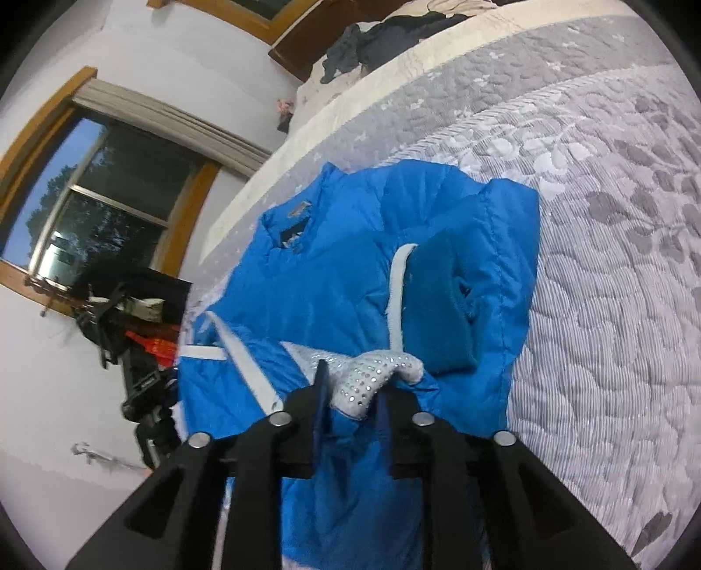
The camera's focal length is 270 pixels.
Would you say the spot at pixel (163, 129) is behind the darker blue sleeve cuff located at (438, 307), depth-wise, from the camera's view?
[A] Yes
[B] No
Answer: A
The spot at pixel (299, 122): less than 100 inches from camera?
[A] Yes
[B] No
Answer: A
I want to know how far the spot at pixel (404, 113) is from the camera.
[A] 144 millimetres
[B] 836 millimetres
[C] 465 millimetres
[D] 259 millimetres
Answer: D
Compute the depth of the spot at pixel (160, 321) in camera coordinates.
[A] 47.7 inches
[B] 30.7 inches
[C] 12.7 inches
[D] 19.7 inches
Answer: A
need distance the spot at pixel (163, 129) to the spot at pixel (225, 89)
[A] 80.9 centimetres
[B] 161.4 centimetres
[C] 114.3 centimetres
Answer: A
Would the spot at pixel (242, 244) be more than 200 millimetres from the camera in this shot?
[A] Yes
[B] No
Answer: A
